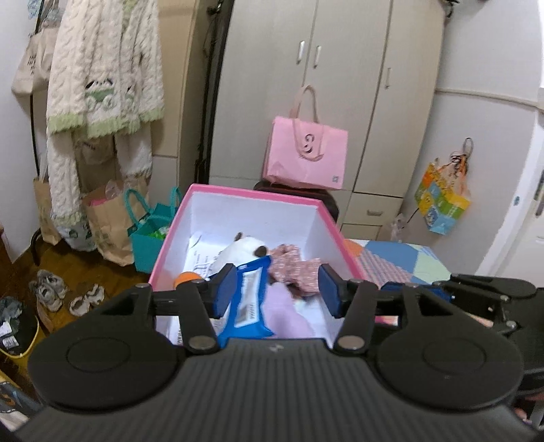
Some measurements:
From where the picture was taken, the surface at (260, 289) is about 25.0 cm away.
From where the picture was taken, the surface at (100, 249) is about 93.0 cm away.
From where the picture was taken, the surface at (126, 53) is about 68.6 cm away.
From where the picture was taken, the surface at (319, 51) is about 91.5 cm away.
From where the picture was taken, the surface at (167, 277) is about 24.9 cm away.
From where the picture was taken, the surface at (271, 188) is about 103.7 cm away.
